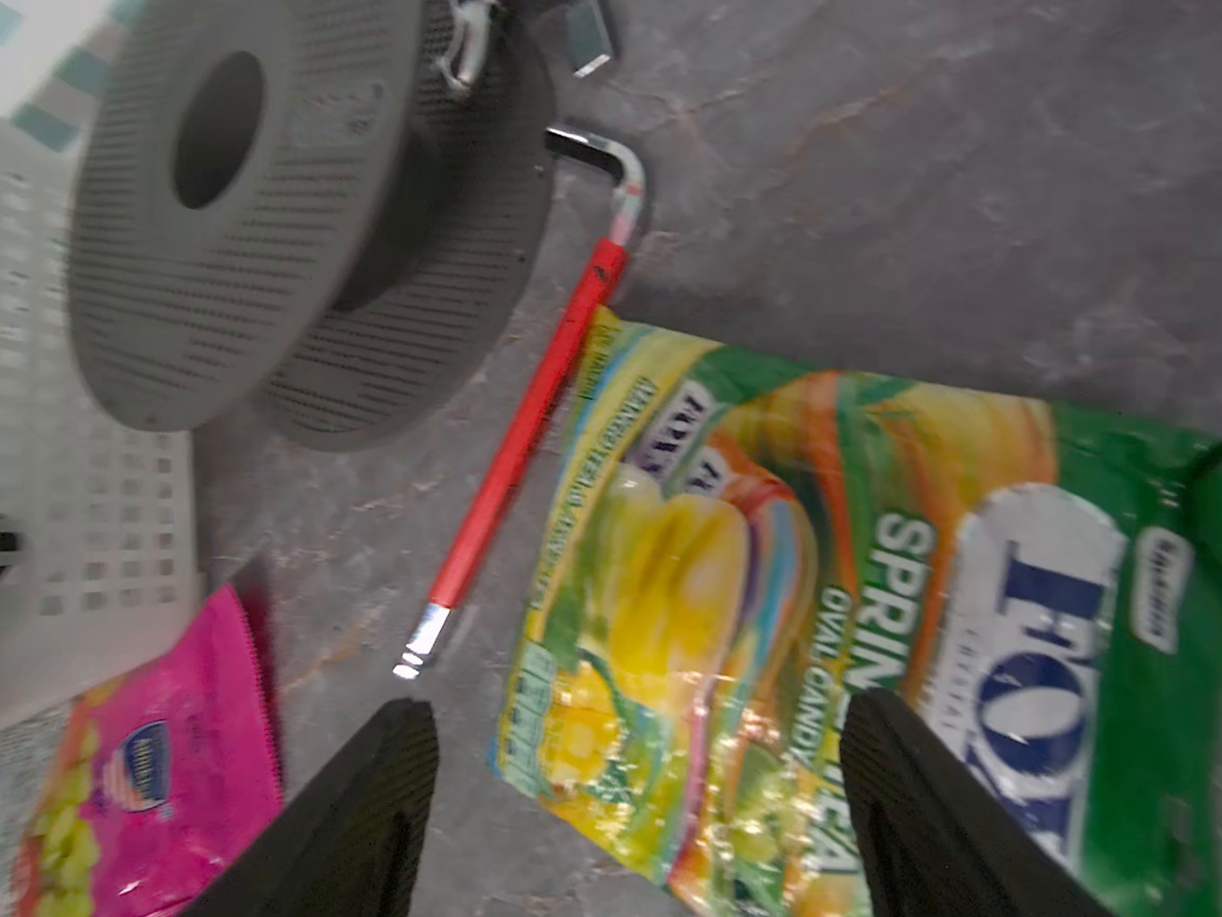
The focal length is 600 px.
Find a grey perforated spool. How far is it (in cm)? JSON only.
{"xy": [379, 361], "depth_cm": 24.7}
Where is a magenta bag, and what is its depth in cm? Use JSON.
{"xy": [53, 840], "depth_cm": 24.2}
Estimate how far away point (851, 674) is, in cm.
13.6
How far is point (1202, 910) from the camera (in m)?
0.109
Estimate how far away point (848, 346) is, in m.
0.168
